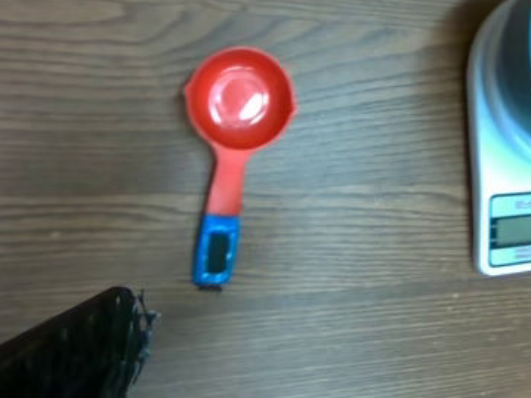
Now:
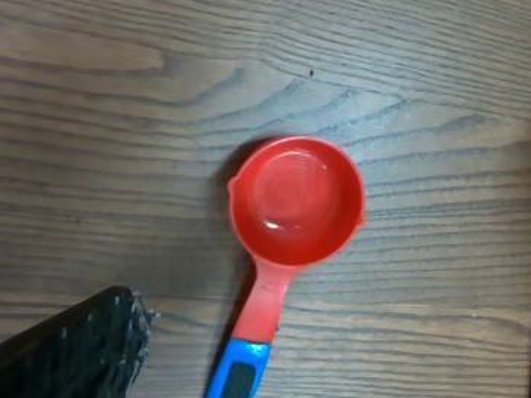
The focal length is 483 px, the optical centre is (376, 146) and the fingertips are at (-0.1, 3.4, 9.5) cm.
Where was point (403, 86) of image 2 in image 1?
[321, 12]
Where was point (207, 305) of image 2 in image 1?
[187, 197]
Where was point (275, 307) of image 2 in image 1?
[238, 185]
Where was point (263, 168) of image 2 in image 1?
[211, 76]
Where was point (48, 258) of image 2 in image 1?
[56, 170]
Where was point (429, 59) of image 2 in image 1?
out of view
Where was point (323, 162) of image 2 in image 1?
[258, 69]
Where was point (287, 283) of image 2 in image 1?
[244, 164]
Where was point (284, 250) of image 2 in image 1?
[237, 138]
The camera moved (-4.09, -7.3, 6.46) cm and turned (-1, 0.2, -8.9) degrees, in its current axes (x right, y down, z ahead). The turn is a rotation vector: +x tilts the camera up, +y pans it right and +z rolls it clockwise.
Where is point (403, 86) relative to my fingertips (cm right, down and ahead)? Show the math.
In image 1: (321, 12)
Lens distortion: small
Without the rotation = (321, 12) rotated by (1, -0.2, 8.9) degrees = (341, -4)
Shift in y = -4 − 86 = -90 px
Pixels from centre = -4 − 146 = -150 px
Depth = (focal length × move down − pixels from centre × move ahead) ÷ shift = (483 × (-7.3) − (-150) × 6.46) ÷ (-90) = (-3525.9 − (-969)) ÷ (-90) = -2556.9 ÷ (-90) = 28.4 cm
Right of the camera = (x − centre x) × depth ÷ focal length = (403 − 376) × 28.4 ÷ 483 = 1.6 cm
Down from the camera = (y − centre y) × depth ÷ focal length = (86 − 146) × 28.4 ÷ 483 = -3.5 cm
Offset = (right, down, depth) − fingertips = (1.6, -3.5, 28.4) − (-0.1, 3.4, 9.5) = (1.7, -6.9, 18.9) cm
Is that point where the fingertips would close? no
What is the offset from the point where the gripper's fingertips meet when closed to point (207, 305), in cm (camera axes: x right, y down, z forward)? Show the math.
In image 1: (187, 197)
Lens distortion: small
Without the rotation = (187, 197) rotated by (1, -0.2, 8.9) degrees = (180, 159)
Shift in y = 159 − 305 = -146 px
Pixels from centre = 159 − 146 = 13 px
Depth = (focal length × move down − pixels from centre × move ahead) ÷ shift = (483 × (-7.3) − 13 × 6.46) ÷ (-146) = (-3525.9 − 83.98) ÷ (-146) = -3609.88 ÷ (-146) = 24.7 cm
Right of the camera = (x − centre x) × depth ÷ focal length = (207 − 376) × 24.7 ÷ 483 = -8.6 cm
Down from the camera = (y − centre y) × depth ÷ focal length = (305 − 146) × 24.7 ÷ 483 = 8.1 cm
Offset = (right, down, depth) − fingertips = (-8.6, 8.1, 24.7) − (-0.1, 3.4, 9.5) = (-8.5, 4.7, 15.2) cm
Is that point where the fingertips would close? no
